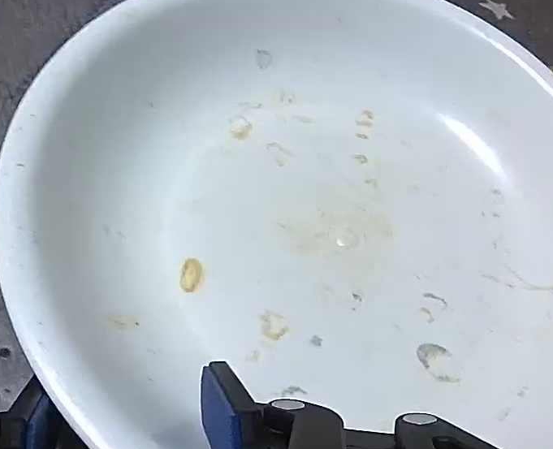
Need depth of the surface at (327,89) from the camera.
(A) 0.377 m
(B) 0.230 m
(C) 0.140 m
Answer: (B) 0.230 m
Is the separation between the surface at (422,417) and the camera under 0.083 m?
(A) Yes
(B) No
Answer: (B) No
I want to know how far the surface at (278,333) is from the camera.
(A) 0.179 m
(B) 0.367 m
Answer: (A) 0.179 m
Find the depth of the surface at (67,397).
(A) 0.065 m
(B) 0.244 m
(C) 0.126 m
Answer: (C) 0.126 m
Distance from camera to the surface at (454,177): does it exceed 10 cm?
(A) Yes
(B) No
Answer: (A) Yes
